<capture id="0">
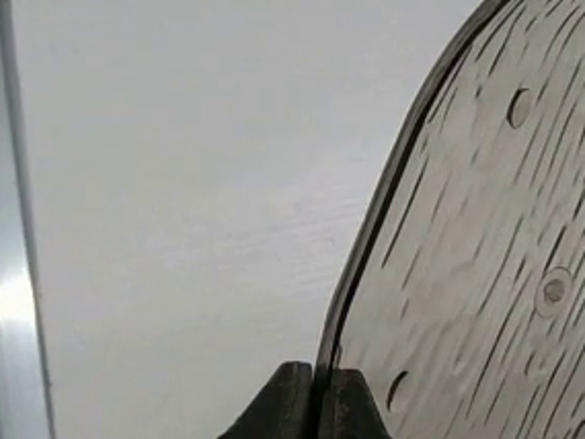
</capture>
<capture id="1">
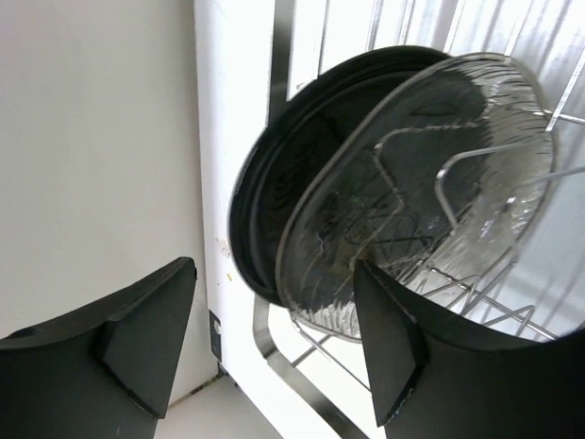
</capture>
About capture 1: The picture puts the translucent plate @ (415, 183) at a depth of 18.6 centimetres.
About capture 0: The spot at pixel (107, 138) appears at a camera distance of 43.3 centimetres.
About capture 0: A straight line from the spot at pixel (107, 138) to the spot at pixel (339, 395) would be 33.5 centimetres long.
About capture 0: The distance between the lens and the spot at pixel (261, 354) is 39.9 centimetres.
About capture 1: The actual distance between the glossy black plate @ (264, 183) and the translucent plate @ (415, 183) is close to 7.9 centimetres.
